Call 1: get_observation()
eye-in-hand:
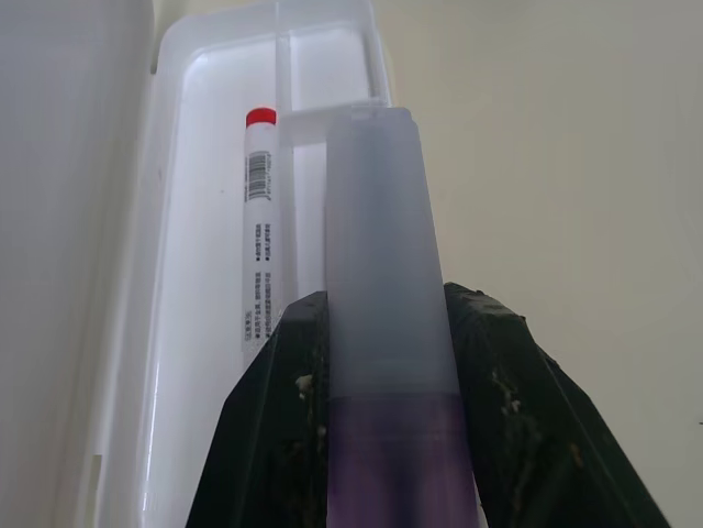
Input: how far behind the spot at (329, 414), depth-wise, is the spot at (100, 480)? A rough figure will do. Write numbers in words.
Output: Five centimetres.
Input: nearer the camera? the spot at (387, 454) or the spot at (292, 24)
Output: The spot at (387, 454).
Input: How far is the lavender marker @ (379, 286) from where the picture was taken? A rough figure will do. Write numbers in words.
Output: Nine centimetres.
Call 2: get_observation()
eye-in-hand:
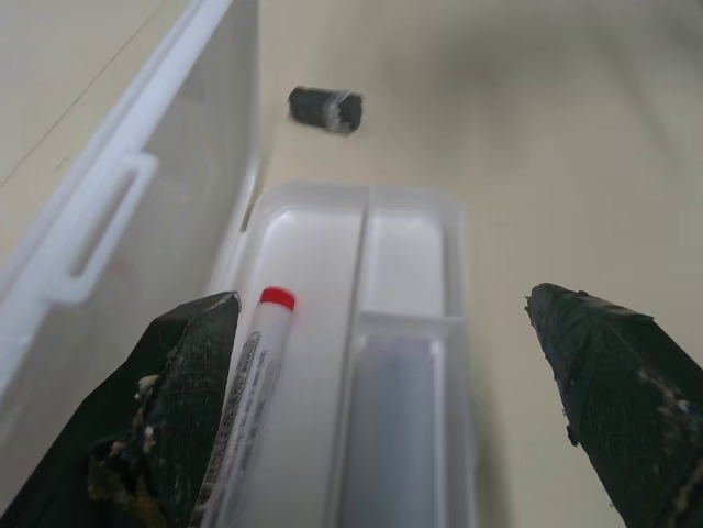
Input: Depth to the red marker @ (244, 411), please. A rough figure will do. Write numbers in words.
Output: Fifteen centimetres.
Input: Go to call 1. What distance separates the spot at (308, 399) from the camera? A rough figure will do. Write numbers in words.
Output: Six centimetres.
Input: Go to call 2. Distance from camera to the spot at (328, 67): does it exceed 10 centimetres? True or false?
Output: True.
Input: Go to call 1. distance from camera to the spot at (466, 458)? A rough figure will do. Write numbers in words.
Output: Eight centimetres.
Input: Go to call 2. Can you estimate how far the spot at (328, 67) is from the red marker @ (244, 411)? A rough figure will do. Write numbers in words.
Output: Twenty-two centimetres.
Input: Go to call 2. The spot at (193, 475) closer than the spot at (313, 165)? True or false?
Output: True.
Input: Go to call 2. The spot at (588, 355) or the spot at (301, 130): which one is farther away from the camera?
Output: The spot at (301, 130).
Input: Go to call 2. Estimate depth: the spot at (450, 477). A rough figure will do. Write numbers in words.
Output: Fourteen centimetres.
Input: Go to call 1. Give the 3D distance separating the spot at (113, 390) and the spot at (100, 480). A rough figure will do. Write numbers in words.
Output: Three centimetres.
